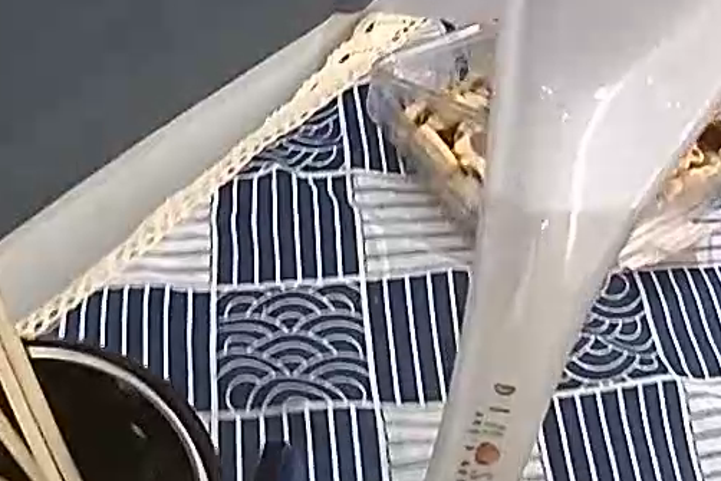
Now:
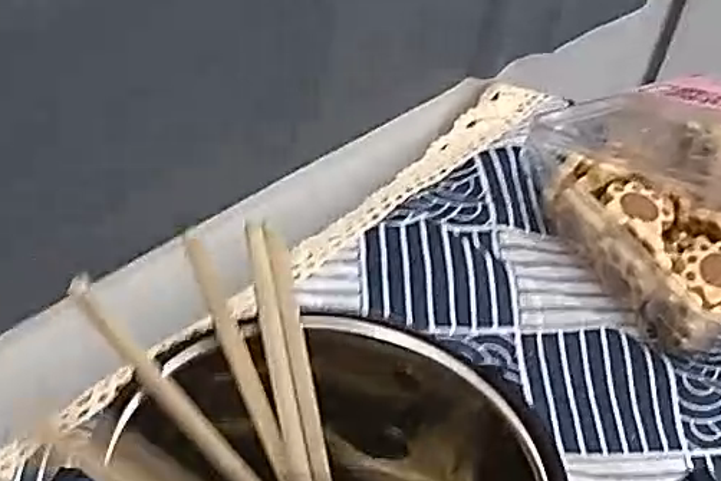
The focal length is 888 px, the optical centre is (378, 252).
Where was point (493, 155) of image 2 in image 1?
[355, 93]
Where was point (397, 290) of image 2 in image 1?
[245, 246]
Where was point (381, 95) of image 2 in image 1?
[234, 44]
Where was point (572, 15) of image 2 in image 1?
out of view
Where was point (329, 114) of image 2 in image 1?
[178, 71]
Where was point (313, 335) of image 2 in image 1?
[28, 362]
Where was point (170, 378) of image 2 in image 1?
out of view
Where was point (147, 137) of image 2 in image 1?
out of view
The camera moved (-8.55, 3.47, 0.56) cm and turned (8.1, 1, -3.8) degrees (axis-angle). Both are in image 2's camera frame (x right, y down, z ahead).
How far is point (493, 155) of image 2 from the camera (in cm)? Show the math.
Match in image 1: (355, 93)
Lens distortion: small
With the camera's turn undone = (355, 93) rotated by (-8.1, -1, 3.8) degrees = (346, 218)
Shift in x = 346 - 493 = -147 px
Pixels from centre = 346 - 378 = -32 px
Depth = (focal length · move right - pixels from centre · move ahead) / shift = (888 · (-8.55) - (-32) · 0.56) / (-147) = (-7592.4 - (-17.92)) / (-147) = -7574.48 / (-147) = 51.5 cm
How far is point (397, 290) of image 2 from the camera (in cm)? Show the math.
Match in image 1: (245, 246)
Lens distortion: small
With the camera's turn undone = (245, 246) rotated by (-8.1, -1, 3.8) degrees = (224, 363)
Shift in x = 224 - 397 = -173 px
Pixels from centre = 224 - 378 = -154 px
Depth = (focal length · move right - pixels from centre · move ahead) / shift = (888 · (-8.55) - (-154) · 0.56) / (-173) = (-7592.4 - (-86.24)) / (-173) = -7506.16 / (-173) = 43.4 cm
